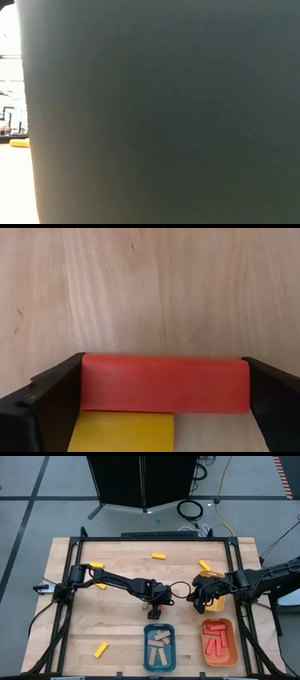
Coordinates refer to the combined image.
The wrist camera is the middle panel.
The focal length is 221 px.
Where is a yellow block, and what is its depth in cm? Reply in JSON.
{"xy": [122, 432], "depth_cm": 9.3}
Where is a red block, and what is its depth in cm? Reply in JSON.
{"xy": [164, 384], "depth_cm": 9.6}
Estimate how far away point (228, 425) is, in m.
0.109
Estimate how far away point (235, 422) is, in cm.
10.9
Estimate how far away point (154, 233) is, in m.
0.111
